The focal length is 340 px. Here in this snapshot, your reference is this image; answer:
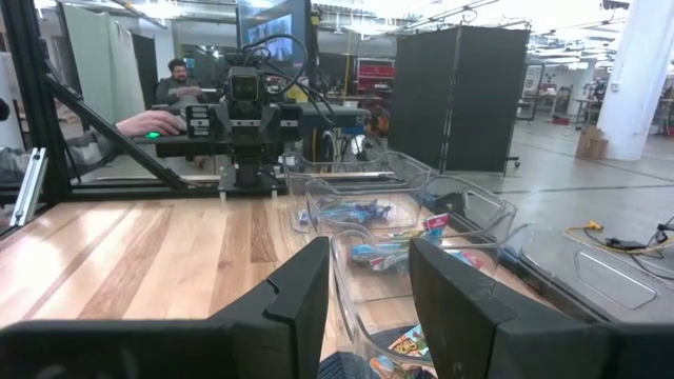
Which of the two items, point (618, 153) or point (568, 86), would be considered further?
point (568, 86)

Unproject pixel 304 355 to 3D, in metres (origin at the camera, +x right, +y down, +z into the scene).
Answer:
(-0.007, 0.033, 0.069)

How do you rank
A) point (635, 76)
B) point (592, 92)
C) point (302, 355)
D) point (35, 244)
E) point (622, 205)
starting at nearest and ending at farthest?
point (302, 355), point (35, 244), point (622, 205), point (635, 76), point (592, 92)

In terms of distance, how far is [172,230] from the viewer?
22.61 inches

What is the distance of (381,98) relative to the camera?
5108mm

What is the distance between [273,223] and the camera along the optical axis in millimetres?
615

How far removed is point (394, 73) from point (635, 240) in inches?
133.64

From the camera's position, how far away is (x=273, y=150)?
742mm

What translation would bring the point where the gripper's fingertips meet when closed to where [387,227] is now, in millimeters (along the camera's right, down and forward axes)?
(79, 45, 513)

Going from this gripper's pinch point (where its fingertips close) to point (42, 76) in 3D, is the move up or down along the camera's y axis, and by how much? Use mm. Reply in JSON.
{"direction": "up", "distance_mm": 229}

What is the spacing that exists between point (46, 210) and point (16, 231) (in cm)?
9.1

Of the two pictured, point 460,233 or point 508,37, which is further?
point 508,37

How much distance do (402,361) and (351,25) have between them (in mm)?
5246

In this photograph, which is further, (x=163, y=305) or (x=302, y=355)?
(x=163, y=305)

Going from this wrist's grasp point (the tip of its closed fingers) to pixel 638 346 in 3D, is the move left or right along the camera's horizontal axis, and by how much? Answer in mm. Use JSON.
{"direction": "right", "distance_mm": 20}

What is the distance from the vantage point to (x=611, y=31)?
4.954 m

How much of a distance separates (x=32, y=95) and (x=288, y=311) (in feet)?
2.595

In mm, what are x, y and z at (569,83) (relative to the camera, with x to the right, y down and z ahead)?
(3617, -1707, 5290)

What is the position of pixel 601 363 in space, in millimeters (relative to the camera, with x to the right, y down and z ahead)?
(29, 19, 37)

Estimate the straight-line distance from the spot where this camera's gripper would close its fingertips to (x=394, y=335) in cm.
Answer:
27.8

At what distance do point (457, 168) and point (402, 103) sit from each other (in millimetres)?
1194

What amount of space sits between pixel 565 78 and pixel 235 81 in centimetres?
621.6

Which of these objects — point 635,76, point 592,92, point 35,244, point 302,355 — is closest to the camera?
point 302,355

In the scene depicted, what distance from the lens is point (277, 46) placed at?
3.653 ft

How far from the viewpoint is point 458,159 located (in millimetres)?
4494

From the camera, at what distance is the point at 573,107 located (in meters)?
5.316

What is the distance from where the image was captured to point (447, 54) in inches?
161.90
